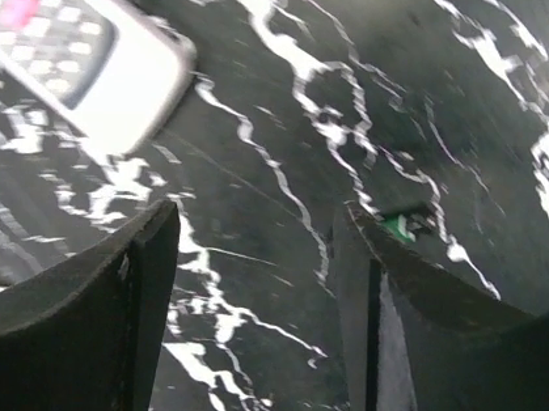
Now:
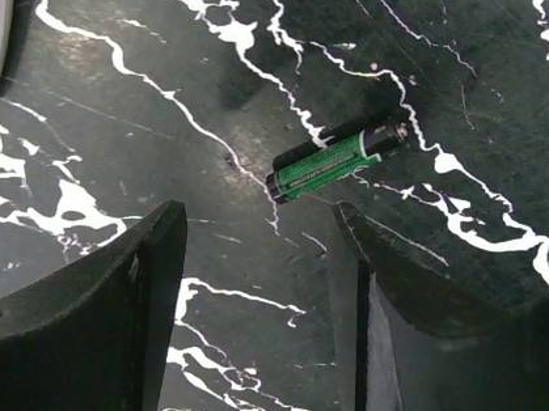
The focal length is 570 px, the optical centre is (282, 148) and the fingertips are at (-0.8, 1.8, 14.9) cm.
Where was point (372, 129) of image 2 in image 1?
[408, 215]
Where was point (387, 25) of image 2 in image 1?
[434, 147]
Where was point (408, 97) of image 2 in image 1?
[439, 199]
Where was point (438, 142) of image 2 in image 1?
[454, 235]
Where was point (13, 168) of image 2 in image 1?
[138, 192]
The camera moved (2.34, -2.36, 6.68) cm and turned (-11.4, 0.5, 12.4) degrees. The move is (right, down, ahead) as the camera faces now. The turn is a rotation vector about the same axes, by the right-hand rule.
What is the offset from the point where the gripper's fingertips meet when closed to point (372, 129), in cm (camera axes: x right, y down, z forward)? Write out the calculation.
Match in image 1: (408, 215)
Lens distortion: small
Corrected for the turn = (408, 215) rotated by (11.4, -0.5, -12.4) degrees = (402, 74)
Disparity in y = 74 − 129 = -55 px
Pixels from centre = 74 − 148 = -74 px
Depth = (focal length × move down − pixels from centre × move ahead) ÷ disparity = (570 × (-2.36) − (-74) × 6.68) ÷ (-55) = (-1345.2 − (-494.32)) ÷ (-55) = -850.88 ÷ (-55) = 15.5 cm
Right of the camera = (x − centre x) × depth ÷ focal length = (372 − 282) × 15.5 ÷ 570 = 2.4 cm
Down from the camera = (y − centre y) × depth ÷ focal length = (129 − 148) × 15.5 ÷ 570 = -0.5 cm
From the fingertips = (right, down, depth) − fingertips = (2.4, -0.5, 15.5) − (-0.8, 1.8, 14.9) = (3.2, -2.3, 0.6) cm
Between the fingers? no
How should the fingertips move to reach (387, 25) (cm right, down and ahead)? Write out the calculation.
Match in image 1: (434, 147)
Lens distortion: small
Corrected for the turn = (434, 147) rotated by (11.4, -0.5, -12.4) degrees = (416, 0)
Disparity in x = 416 − 387 = 29 px
Pixels from centre = 416 − 282 = 134 px
Depth = (focal length × move right − pixels from centre × move ahead) ÷ disparity = (570 × 2.34 − 134 × 6.68) ÷ 29 = (1333.8 − 895.12) ÷ 29 = 438.68 ÷ 29 = 15.1 cm
Right of the camera = (x − centre x) × depth ÷ focal length = (387 − 282) × 15.1 ÷ 570 = 2.8 cm
Down from the camera = (y − centre y) × depth ÷ focal length = (25 − 148) × 15.1 ÷ 570 = -3.3 cm
From the fingertips = (right, down, depth) − fingertips = (2.8, -3.3, 15.1) − (-0.8, 1.8, 14.9) = (3.6, -5.1, 0.2) cm
Between the fingers? no
